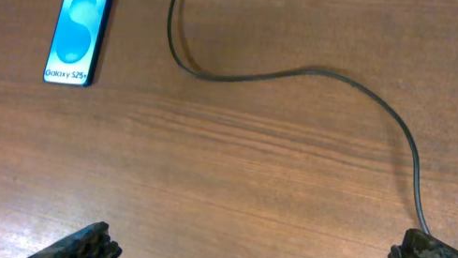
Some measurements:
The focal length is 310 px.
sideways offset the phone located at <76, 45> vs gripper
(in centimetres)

24.4 centimetres to the left

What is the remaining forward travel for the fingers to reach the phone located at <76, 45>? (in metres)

Approximately 0.339 metres

